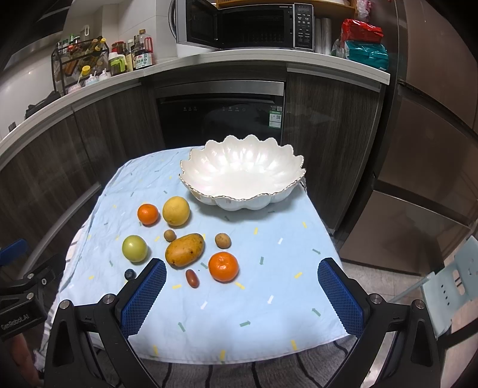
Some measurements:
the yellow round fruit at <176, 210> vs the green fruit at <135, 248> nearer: The green fruit.
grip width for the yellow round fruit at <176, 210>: 5.4 cm.
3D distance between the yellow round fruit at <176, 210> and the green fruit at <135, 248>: 10.5 cm.
